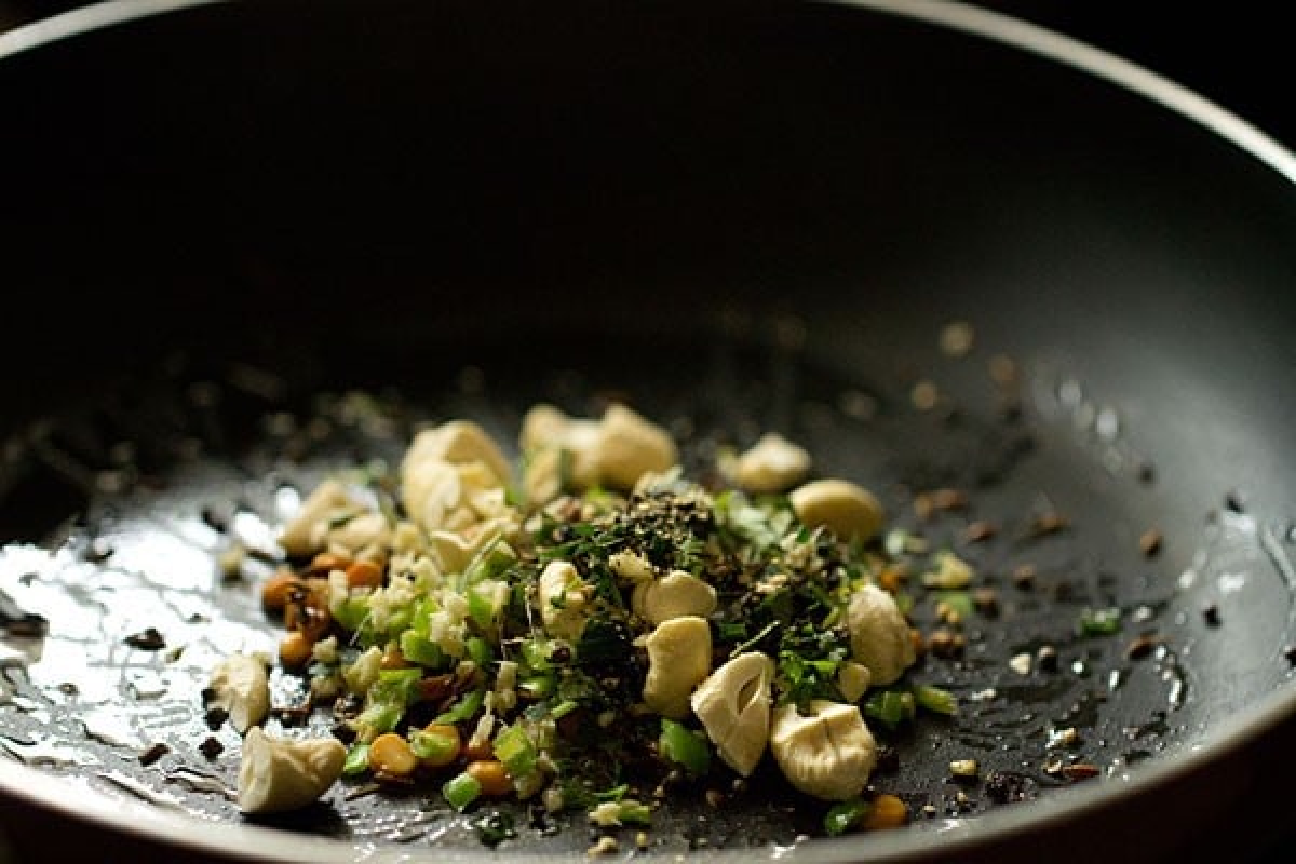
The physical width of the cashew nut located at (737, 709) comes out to 1.0 centimeters.
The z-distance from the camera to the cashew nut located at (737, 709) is 32.5 centimeters.
